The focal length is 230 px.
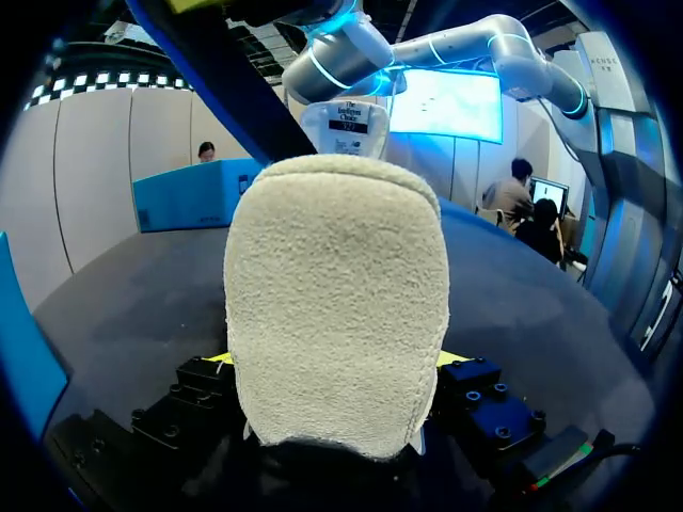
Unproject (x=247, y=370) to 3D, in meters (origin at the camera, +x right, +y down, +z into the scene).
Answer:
(-0.024, 0.029, 0.051)

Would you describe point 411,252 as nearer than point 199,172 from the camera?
Yes

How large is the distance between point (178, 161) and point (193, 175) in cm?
219.4

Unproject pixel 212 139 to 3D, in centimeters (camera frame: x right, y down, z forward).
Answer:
(-143.8, -139.0, 200.0)

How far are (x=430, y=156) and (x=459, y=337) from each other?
221.9 centimetres

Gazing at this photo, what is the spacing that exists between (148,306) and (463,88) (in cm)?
216.6

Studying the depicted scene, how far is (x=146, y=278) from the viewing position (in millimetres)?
227

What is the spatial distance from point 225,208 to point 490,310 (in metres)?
0.473

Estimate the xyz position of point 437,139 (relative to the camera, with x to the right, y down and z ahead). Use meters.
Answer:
(0.941, -1.178, 1.802)

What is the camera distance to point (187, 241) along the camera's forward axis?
0.356m

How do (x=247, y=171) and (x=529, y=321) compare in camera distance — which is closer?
(x=529, y=321)

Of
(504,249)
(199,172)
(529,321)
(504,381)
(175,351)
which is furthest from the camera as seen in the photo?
(199,172)

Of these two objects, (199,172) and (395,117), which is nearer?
(199,172)

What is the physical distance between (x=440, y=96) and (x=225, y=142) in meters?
2.291

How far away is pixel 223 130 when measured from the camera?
2.047 metres

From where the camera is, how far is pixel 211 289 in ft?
0.713

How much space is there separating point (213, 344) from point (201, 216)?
1.212 feet

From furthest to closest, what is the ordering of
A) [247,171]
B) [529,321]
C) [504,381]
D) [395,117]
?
[395,117], [247,171], [529,321], [504,381]

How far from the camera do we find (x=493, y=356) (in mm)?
134

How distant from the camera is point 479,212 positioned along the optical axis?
5.629ft

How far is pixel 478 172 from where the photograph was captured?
162.5 cm

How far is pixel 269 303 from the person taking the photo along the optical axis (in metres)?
0.050

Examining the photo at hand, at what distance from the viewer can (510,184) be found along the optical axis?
4.781 ft
